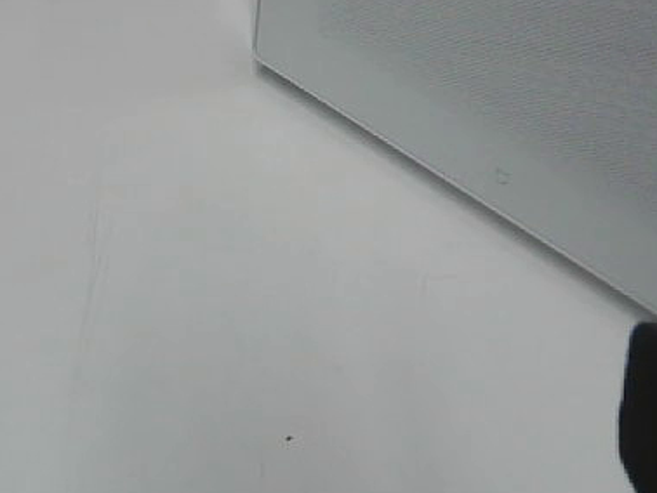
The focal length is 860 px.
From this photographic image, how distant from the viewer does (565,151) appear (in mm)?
365

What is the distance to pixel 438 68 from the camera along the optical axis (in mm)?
379

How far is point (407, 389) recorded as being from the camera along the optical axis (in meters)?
0.370

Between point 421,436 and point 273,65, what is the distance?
0.721 ft

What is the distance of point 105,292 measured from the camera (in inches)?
15.22

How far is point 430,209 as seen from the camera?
43.2cm

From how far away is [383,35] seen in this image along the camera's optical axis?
1.306 ft

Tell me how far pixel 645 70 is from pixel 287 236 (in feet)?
0.584

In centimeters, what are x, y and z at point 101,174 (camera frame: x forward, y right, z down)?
(43.0, -11.5, -3.7)

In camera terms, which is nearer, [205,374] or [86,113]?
[205,374]

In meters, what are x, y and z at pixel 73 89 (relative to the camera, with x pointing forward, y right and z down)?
(0.466, -0.141, -0.087)

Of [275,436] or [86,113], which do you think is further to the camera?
[86,113]

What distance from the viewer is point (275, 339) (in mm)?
380

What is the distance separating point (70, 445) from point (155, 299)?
0.075 m

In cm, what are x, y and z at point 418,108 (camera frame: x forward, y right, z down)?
(40.3, 4.2, -6.5)

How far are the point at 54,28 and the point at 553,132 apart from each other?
0.302 m

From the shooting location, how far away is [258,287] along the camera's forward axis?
15.59 inches

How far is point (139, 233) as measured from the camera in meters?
0.409

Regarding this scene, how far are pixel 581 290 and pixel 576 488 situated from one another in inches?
3.88

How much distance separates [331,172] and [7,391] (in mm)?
185

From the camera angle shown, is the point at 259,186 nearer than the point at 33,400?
No
